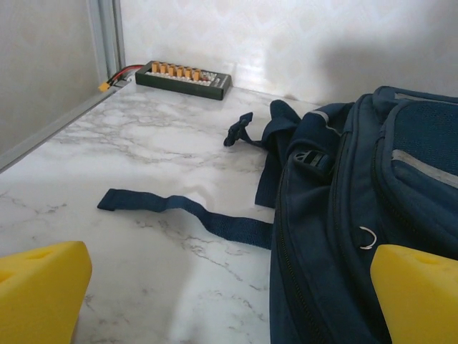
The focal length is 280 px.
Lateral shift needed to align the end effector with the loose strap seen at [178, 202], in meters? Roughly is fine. left by 0.05 m
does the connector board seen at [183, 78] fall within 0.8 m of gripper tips yes
